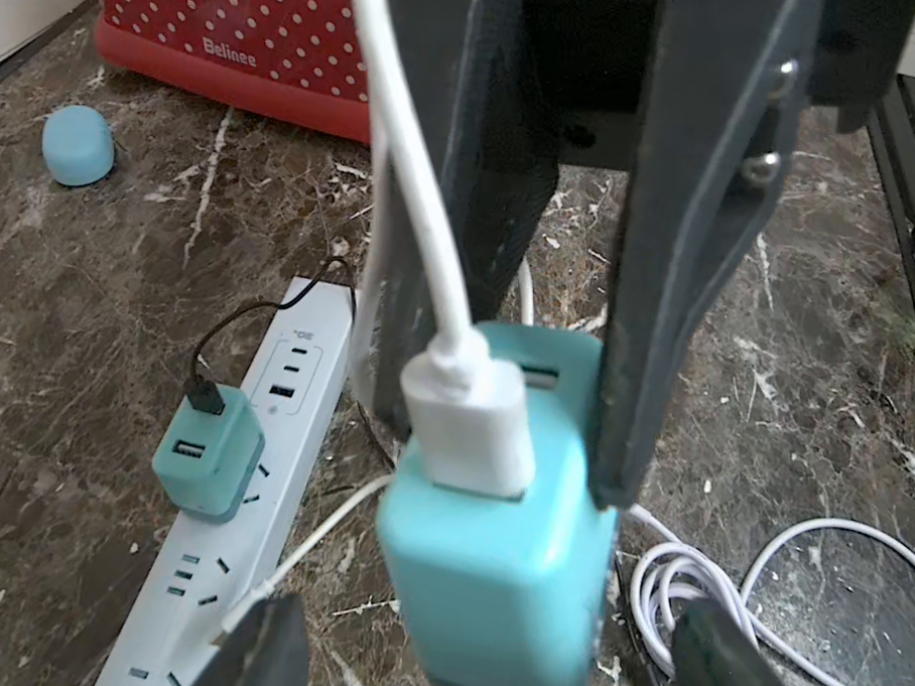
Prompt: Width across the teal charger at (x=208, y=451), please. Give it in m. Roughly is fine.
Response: 0.04 m

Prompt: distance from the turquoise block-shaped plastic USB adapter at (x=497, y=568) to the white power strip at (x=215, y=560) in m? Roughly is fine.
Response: 0.26 m

